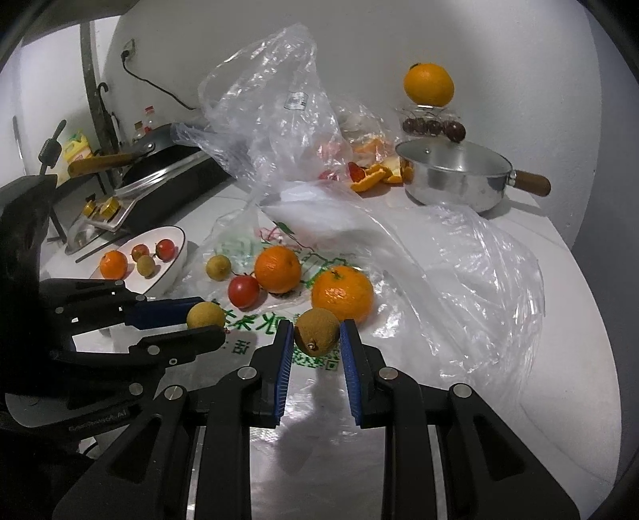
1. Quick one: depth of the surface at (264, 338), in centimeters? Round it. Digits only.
18
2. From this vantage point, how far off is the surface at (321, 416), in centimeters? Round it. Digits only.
13
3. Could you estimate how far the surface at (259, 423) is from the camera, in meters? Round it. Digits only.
0.06
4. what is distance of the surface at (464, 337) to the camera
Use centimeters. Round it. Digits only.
13
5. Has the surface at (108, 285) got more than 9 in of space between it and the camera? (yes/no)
no
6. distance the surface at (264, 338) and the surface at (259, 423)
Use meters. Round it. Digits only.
0.12
